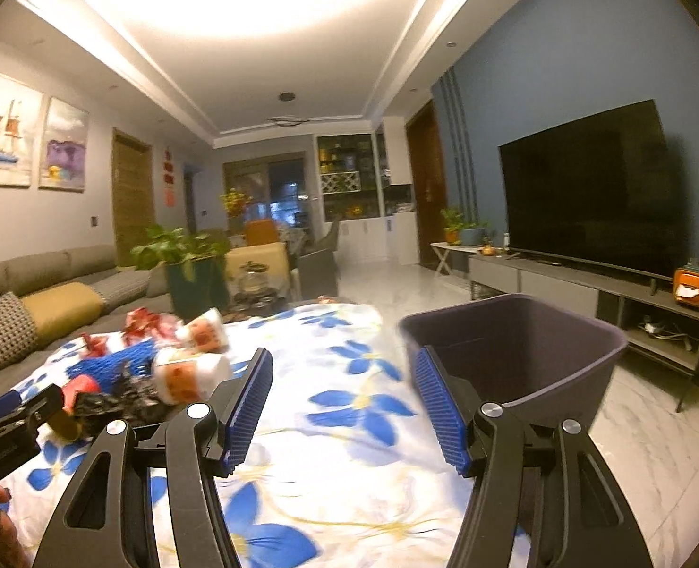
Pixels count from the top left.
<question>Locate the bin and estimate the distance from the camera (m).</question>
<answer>x=514, y=346, 0.41m</answer>
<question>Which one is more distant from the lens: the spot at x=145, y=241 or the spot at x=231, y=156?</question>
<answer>The spot at x=231, y=156</answer>
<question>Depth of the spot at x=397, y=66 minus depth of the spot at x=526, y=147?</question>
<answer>About 1.18m</answer>
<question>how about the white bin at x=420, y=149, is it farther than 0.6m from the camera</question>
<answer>I can't answer that: there isn't a white bin in the photo.</answer>
